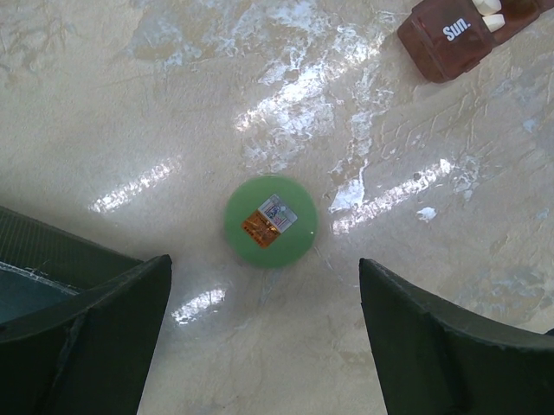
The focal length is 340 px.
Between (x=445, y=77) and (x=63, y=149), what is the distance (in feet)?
0.67

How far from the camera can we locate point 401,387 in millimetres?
98

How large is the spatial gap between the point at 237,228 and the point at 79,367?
103mm

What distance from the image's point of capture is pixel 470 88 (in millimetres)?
187

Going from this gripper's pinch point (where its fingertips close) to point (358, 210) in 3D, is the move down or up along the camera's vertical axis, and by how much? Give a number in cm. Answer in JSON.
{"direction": "up", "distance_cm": 2.4}

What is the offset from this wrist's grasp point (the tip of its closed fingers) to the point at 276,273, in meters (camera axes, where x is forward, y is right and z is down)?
(0.049, 0.005, 0.013)

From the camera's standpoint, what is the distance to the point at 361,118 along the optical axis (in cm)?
18.7

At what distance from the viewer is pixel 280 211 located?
175 millimetres

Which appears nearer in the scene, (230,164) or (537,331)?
(230,164)

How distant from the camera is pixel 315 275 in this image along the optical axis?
0.652 ft

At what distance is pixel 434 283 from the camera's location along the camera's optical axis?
7.98 inches

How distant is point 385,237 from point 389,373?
10.1cm

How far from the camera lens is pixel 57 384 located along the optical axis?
0.236 feet

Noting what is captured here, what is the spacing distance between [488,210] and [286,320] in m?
0.14

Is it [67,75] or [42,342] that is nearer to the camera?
[42,342]

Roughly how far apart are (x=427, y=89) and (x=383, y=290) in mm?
128

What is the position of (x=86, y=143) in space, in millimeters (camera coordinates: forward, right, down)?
(183, -107, -37)

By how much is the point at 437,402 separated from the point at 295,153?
138mm

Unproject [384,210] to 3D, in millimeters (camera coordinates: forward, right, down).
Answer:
(195, 59, 0)

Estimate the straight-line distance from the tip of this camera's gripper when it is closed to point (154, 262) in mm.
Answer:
45

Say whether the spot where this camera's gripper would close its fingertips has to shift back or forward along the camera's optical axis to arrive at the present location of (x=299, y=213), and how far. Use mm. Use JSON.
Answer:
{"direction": "forward", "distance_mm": 27}

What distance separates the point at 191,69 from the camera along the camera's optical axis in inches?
7.09

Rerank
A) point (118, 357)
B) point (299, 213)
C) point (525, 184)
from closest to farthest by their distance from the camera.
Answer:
point (118, 357) → point (299, 213) → point (525, 184)

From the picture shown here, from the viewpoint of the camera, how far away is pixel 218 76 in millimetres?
181

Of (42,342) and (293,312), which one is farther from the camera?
(293,312)

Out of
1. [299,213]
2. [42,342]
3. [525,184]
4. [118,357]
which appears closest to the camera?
[42,342]

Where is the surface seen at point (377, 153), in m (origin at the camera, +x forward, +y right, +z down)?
(0.190, 0.054, -0.032)
